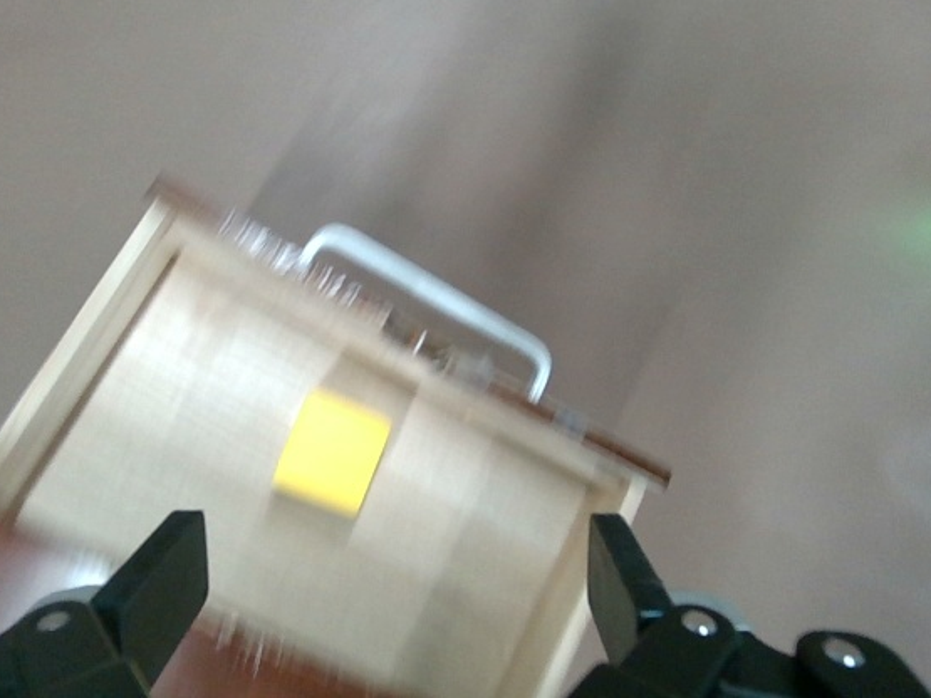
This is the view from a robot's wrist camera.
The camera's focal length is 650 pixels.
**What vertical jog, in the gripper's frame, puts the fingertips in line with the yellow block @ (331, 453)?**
down by 40 millimeters

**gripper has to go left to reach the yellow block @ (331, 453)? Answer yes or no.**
yes

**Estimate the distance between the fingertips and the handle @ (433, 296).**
376 millimeters

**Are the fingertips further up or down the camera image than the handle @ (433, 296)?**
down

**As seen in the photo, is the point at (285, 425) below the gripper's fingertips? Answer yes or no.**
no

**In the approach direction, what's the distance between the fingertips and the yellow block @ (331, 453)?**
196 millimeters

